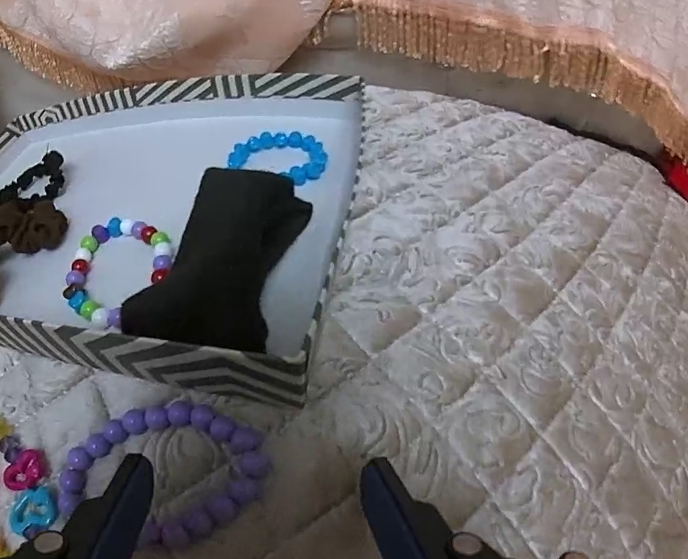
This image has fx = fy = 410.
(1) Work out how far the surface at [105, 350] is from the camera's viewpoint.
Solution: About 12.3 centimeters.
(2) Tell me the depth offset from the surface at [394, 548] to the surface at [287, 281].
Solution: About 9.5 centimeters.
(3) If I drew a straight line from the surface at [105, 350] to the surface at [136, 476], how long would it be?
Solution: About 5.6 centimeters.
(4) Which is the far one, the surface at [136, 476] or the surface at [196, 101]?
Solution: The surface at [196, 101].
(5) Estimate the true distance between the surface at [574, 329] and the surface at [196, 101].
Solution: About 29.1 centimeters.
